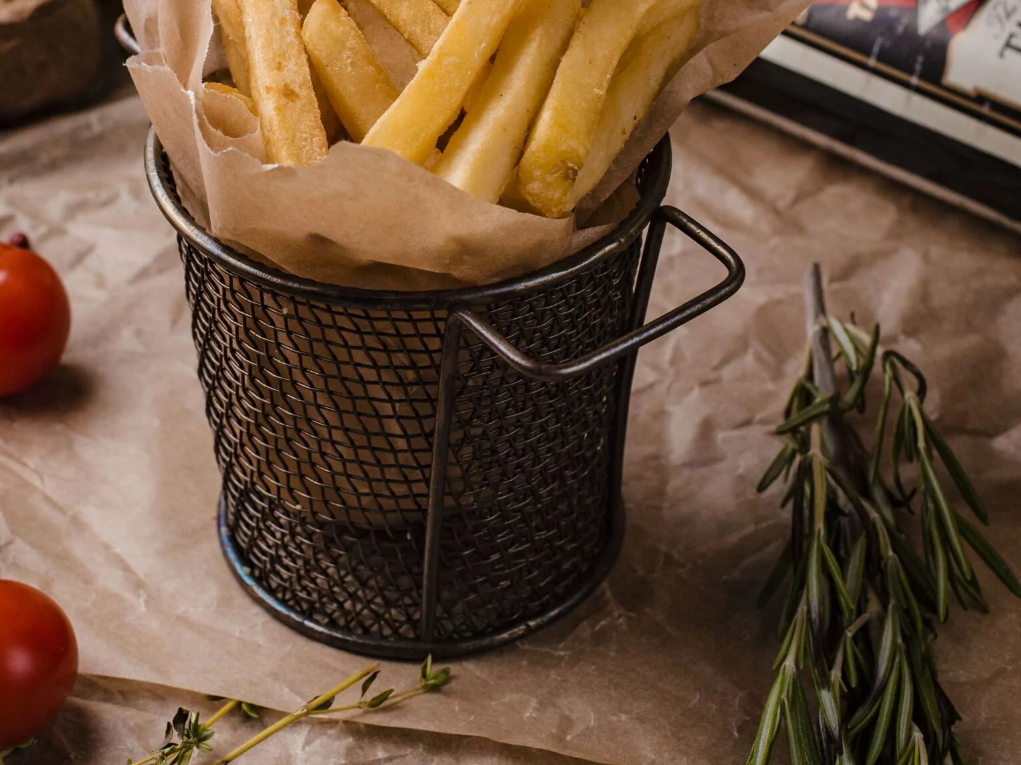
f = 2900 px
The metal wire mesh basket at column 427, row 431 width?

100 mm

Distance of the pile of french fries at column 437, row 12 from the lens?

496 mm

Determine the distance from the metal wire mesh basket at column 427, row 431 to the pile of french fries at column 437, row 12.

76 mm

